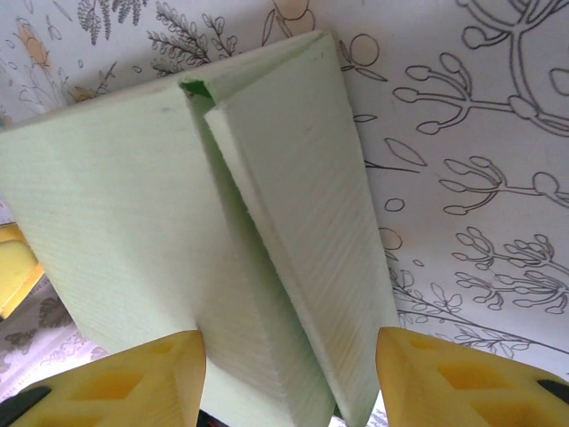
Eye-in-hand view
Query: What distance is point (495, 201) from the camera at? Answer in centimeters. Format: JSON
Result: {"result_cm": 8.0}
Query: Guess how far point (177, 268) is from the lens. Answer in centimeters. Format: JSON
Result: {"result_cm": 8.8}
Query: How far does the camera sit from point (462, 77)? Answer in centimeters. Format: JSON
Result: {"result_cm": 6.8}
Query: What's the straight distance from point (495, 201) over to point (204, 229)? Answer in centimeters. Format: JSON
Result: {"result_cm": 6.6}
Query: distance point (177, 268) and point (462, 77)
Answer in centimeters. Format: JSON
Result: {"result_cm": 7.7}
